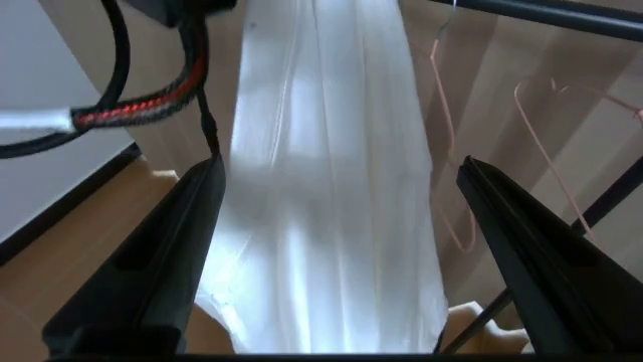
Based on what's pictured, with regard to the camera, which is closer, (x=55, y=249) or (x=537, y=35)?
(x=537, y=35)

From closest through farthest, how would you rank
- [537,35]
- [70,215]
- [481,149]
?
1. [537,35]
2. [481,149]
3. [70,215]

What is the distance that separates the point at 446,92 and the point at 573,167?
0.979ft

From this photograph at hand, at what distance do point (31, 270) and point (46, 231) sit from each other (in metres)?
0.209

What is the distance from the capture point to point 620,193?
1.284 feet

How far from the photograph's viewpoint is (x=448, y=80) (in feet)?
2.242

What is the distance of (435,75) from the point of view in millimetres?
691

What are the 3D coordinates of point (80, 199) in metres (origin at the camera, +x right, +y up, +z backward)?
(-1.220, -0.092, -1.656)

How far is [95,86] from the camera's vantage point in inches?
57.57

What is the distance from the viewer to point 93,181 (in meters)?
1.690

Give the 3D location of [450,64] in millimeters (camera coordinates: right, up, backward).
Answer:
(263, 235, -657)

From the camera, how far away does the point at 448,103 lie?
0.710 meters

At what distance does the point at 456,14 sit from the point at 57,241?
6.002 feet

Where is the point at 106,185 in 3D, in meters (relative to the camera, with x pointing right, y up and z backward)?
(-1.139, -0.021, -1.739)

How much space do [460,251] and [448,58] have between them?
25.50 inches

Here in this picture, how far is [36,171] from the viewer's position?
1445 millimetres

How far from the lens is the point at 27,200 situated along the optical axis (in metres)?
1.460

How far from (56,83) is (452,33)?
5.136 feet

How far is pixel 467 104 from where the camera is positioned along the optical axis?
0.668 m

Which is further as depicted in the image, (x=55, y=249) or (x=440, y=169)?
(x=55, y=249)

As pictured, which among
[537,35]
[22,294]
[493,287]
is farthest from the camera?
[22,294]

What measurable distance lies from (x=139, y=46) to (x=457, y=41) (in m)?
1.010

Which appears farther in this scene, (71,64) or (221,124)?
(71,64)
